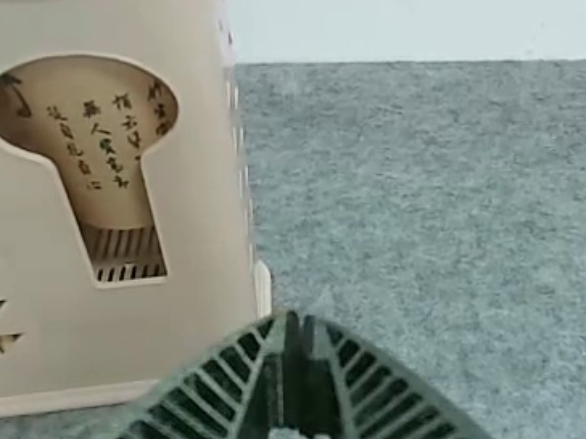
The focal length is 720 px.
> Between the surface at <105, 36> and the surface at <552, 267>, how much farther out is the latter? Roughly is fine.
Approximately 12 centimetres.
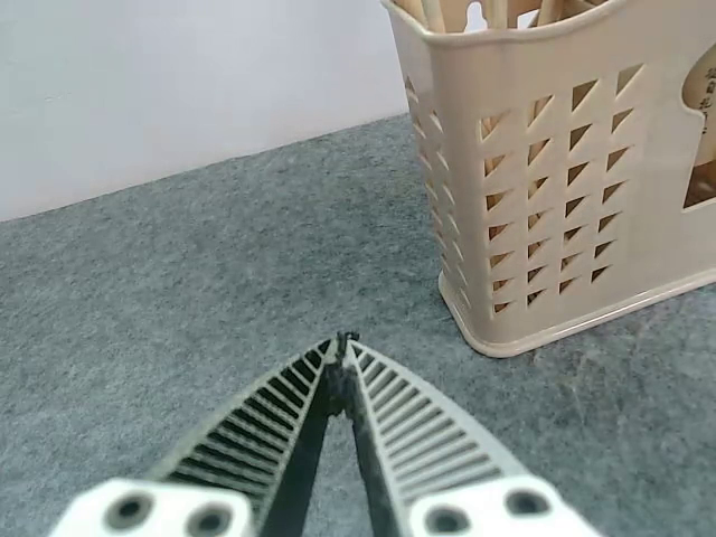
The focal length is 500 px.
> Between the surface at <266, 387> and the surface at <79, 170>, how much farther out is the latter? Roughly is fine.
Approximately 36 centimetres.
